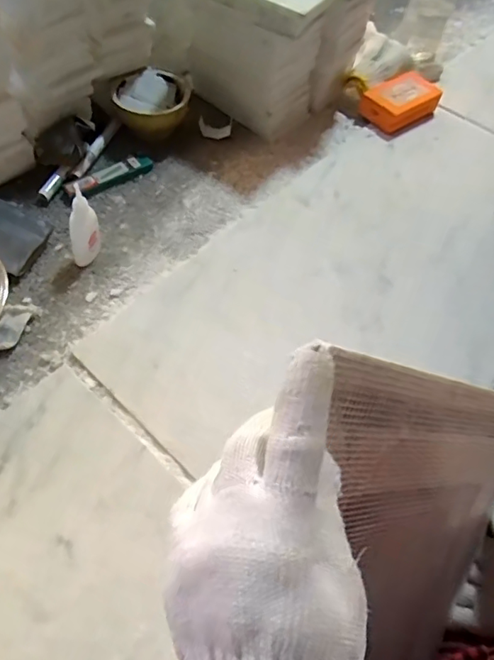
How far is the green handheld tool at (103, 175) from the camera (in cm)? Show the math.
Opposite edges: (67, 194), (150, 159)
Physical span across the view ≈ 11.1 cm
Span in the image = √((150 - 67)² + (194 - 159)²) = 90 px
Focal length ≈ 520 px
Distance = focal length × physical span / span in the image = 520 × 11.1 / 90 = 64.1 cm
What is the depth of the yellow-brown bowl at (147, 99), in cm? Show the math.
Opposite edges: (111, 91), (192, 91)
Physical span across the view ≈ 10.6 cm
Span in the image = 192 - 111 = 81 px
Distance = focal length × physical span / span in the image = 520 × 10.6 / 81 = 68.0 cm
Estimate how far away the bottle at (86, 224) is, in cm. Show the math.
Opposite edges: (76, 182), (88, 265)
Physical span across the view ≈ 8.7 cm
Span in the image = √((88 - 76)² + (265 - 182)²) = 84 px
Distance = focal length × physical span / span in the image = 520 × 8.7 / 84 = 53.9 cm
